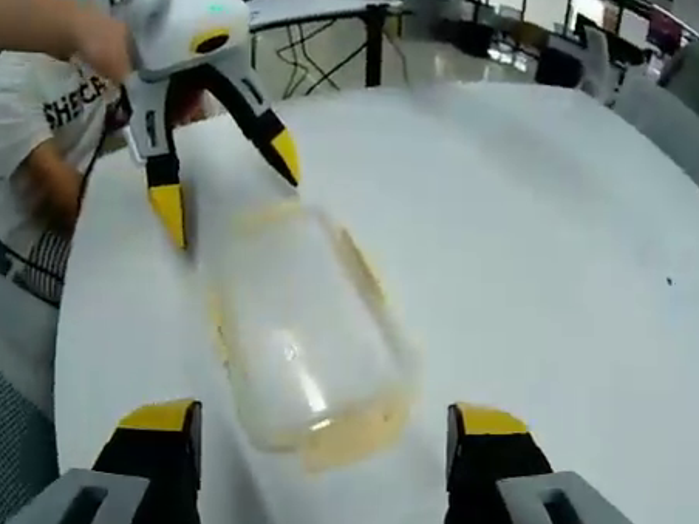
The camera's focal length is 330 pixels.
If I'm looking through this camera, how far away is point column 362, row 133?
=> approx. 386 millimeters
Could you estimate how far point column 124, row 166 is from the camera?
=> approx. 347 millimeters
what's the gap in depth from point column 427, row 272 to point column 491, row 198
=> approx. 65 millimeters
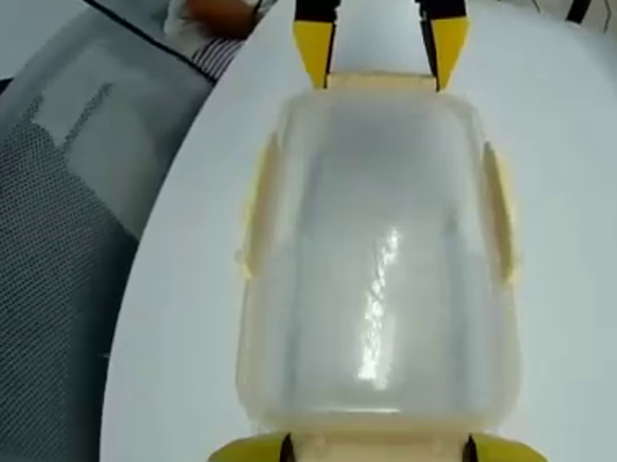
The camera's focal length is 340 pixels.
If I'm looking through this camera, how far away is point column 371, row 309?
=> approx. 171 millimeters
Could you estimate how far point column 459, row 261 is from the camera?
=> approx. 177 millimeters
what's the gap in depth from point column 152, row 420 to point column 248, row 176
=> approx. 81 millimeters
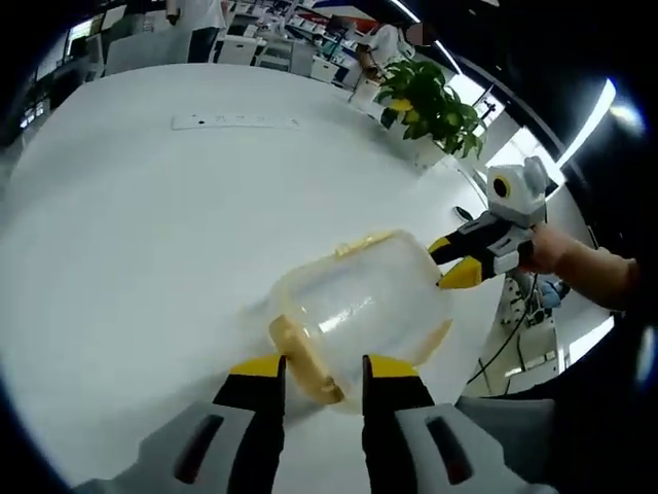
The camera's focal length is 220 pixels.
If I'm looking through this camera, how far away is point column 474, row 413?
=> approx. 198 millimeters
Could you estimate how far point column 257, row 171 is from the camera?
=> approx. 282 millimeters
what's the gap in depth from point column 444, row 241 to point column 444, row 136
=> approx. 268 millimeters
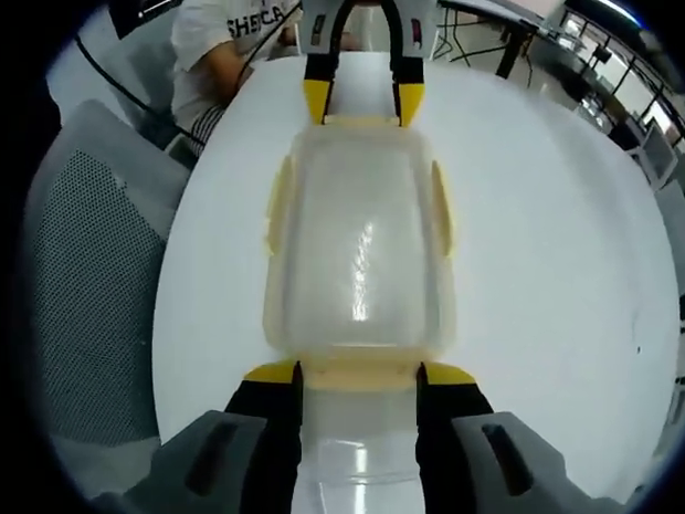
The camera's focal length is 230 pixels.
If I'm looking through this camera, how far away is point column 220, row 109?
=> approx. 432 millimeters
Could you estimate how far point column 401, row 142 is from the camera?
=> approx. 192 millimeters
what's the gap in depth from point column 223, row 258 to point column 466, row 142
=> approx. 29 millimeters
